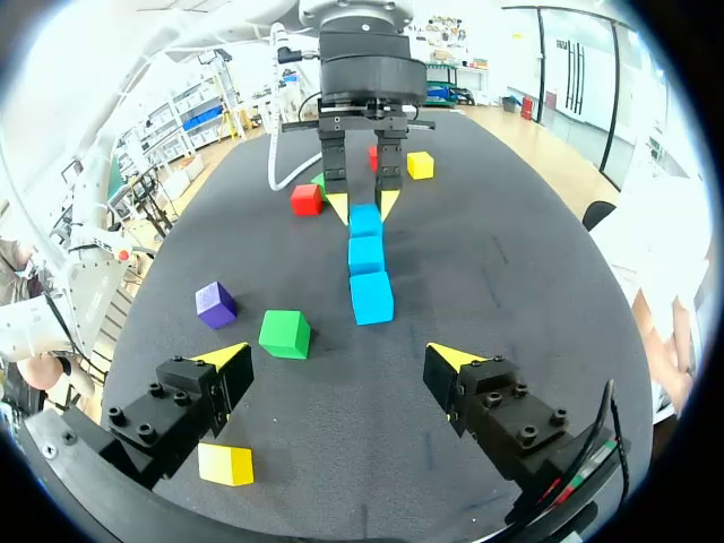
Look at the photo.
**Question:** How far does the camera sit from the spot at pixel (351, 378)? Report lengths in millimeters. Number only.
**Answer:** 165

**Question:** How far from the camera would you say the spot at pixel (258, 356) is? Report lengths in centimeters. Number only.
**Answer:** 18.5

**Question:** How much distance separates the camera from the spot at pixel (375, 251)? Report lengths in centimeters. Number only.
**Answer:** 20.4

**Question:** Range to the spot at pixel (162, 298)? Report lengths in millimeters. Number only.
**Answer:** 249

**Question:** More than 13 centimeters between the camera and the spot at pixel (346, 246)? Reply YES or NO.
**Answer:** YES.

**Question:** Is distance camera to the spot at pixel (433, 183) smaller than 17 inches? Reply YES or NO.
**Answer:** YES.

